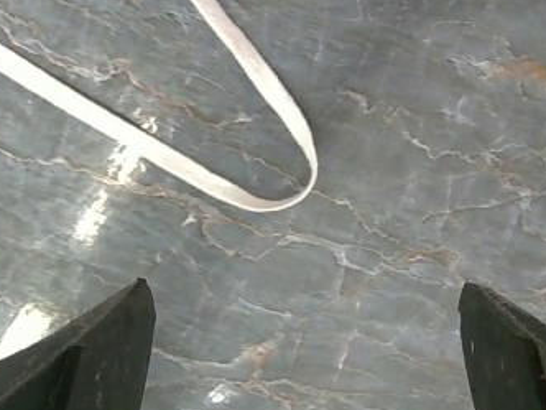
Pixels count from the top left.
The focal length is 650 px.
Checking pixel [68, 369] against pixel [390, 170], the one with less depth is pixel [68, 369].
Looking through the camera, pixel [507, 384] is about 4.4 inches away.
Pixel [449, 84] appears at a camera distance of 9.4 inches.
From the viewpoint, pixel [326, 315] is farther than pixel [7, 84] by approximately 2.2 inches.
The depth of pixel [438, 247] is 10.7 inches.
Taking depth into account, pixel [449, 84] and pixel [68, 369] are 7.3 inches apart.
